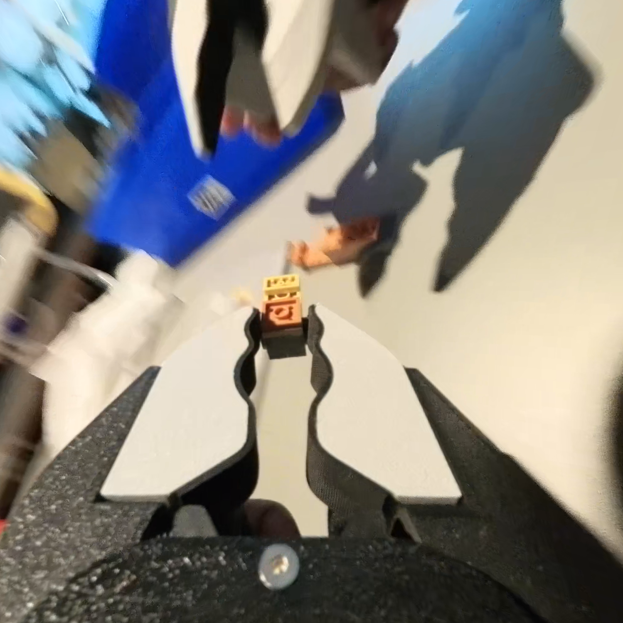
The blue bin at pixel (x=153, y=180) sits 336 millimetres from the camera.
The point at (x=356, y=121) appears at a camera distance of 289 millimetres.
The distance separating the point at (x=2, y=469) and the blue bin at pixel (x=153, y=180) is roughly 1678 millimetres.
